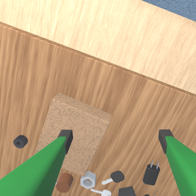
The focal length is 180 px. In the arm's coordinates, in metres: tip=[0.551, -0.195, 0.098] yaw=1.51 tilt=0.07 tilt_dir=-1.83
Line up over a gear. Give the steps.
Gear: pixel (20, 141)
Where the gripper would land: (122, 80)
Error right in the image ≈ -0.213 m
Error up in the image ≈ -0.131 m
Image right, in the arm's axes = (cos(yaw), sin(yaw)) = (cos(1.51), sin(1.51)) = (0.061, 0.998)
Image up, in the arm's axes = (-sin(yaw), cos(yaw)) = (-0.998, 0.061)
Move = error right × image right + error up × image up = -0.213 × (0.061, 0.998) + (-0.131) × (-0.998, 0.061) = (0.118, -0.221) m
Goal = tip + move = (0.551, -0.195) + (0.118, -0.221) = (0.669, -0.416) m
Length of the move = √(0.118² + (-0.221)²) = 0.251 m
Lined up already (within 0.02 m)? 0.251 ≥ 0.02, so no
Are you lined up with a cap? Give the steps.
Cap: pixel (64, 182)
Where the gripper would land: (122, 80)
Error right in the image ≈ -0.124 m
Error up in the image ≈ -0.224 m
Image right, in the arm's axes = (cos(yaw), sin(yaw)) = (cos(1.51), sin(1.51)) = (0.061, 0.998)
Image up, in the arm's axes = (-sin(yaw), cos(yaw)) = (-0.998, 0.061)
Move = error right × image right + error up × image up = -0.124 × (0.061, 0.998) + (-0.224) × (-0.998, 0.061) = (0.216, -0.137) m
Goal = tip + move = (0.551, -0.195) + (0.216, -0.137) = (0.767, -0.332) m
Length of the move = √(0.216² + (-0.137)²) = 0.256 m
Lined up (within 0.02 m)? 0.256 ≥ 0.02, so no
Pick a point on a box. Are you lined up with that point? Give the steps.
Box: pixel (82, 127)
Where the gripper would land: (122, 80)
Error right in the image ≈ -0.072 m
Error up in the image ≈ -0.081 m
Image right, in the arm's axes = (cos(yaw), sin(yaw)) = (cos(1.51), sin(1.51)) = (0.061, 0.998)
Image up, in the arm's axes = (-sin(yaw), cos(yaw)) = (-0.998, 0.061)
Move = error right × image right + error up × image up = -0.072 × (0.061, 0.998) + (-0.081) × (-0.998, 0.061) = (0.076, -0.077) m
Goal = tip + move = (0.551, -0.195) + (0.076, -0.077) = (0.627, -0.272) m
Length of the move = √(0.076² + (-0.077)²) = 0.108 m
Lined up (within 0.02 m)? 0.108 ≥ 0.02, so no
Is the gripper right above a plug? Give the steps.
Plug: pixel (151, 174)
Where the gripper would land: (122, 80)
Error right in the image ≈ 0.063 m
Error up in the image ≈ -0.198 m
Image right, in the arm's axes = (cos(yaw), sin(yaw)) = (cos(1.51), sin(1.51)) = (0.061, 0.998)
Image up, in the arm's axes = (-sin(yaw), cos(yaw)) = (-0.998, 0.061)
Move = error right × image right + error up × image up = 0.063 × (0.061, 0.998) + (-0.198) × (-0.998, 0.061) = (0.201, 0.051) m
Goal = tip + move = (0.551, -0.195) + (0.201, 0.051) = (0.752, -0.144) m
Length of the move = √(0.201² + 0.051²) = 0.207 m
Lined up (within 0.02 m)? 0.207 ≥ 0.02, so no
